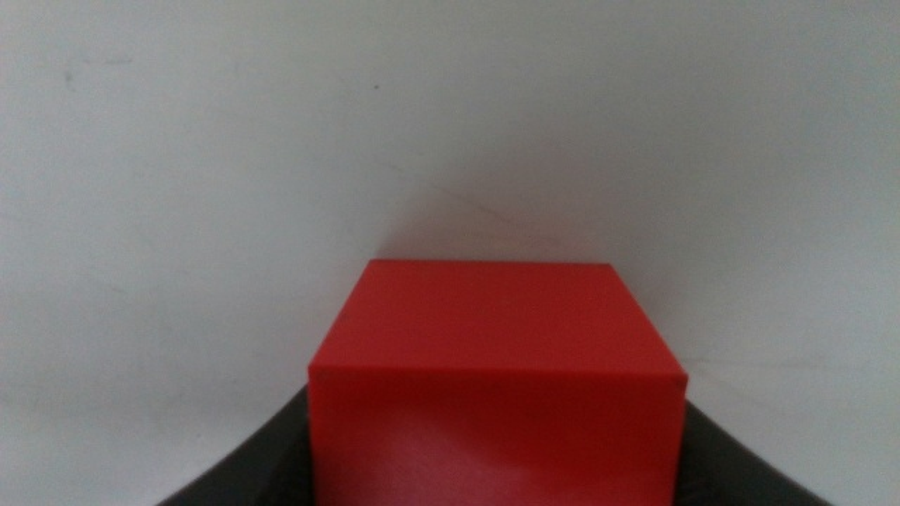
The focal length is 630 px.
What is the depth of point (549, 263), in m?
0.131
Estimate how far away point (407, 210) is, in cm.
12.9
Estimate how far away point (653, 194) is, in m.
0.129
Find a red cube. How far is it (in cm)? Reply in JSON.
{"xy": [495, 367], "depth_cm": 8.8}
